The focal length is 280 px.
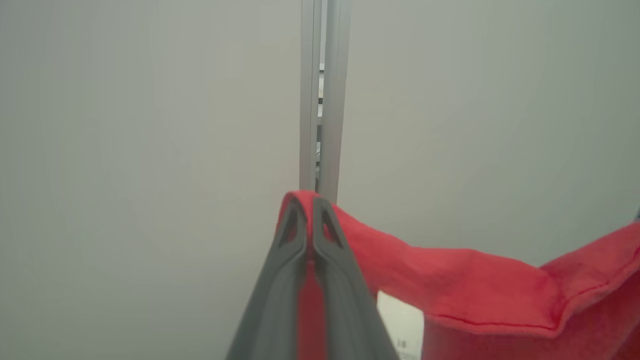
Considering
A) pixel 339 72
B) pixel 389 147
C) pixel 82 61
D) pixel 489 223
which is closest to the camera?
pixel 82 61

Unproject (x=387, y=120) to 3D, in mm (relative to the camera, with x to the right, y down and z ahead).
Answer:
(120, -105, 498)

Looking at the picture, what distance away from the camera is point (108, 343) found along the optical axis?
0.50 meters

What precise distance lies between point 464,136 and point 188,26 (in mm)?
514

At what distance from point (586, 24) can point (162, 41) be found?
776mm

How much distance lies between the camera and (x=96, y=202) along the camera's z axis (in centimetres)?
40.3

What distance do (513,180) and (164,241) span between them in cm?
72.1

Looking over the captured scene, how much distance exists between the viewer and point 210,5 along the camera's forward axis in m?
0.35

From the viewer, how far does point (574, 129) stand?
627 millimetres

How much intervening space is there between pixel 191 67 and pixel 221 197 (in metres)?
0.20

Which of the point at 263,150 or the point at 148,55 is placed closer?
the point at 148,55

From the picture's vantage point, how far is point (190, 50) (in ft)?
1.20

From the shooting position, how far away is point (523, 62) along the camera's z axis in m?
0.52

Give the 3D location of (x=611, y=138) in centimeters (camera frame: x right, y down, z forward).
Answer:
(71.4, -10.0, 66.1)

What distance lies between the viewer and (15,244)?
15.40 inches

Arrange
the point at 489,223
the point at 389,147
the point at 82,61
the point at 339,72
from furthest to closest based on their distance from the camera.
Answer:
the point at 489,223 → the point at 389,147 → the point at 339,72 → the point at 82,61

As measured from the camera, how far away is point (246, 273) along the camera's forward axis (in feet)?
1.73

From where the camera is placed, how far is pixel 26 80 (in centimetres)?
32.4

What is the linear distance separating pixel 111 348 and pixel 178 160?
0.39m

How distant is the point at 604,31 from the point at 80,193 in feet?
3.32

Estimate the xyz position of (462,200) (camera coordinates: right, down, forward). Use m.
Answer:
(0.310, 0.045, 0.615)

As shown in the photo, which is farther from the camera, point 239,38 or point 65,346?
point 65,346

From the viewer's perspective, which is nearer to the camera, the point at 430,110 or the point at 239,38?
the point at 239,38
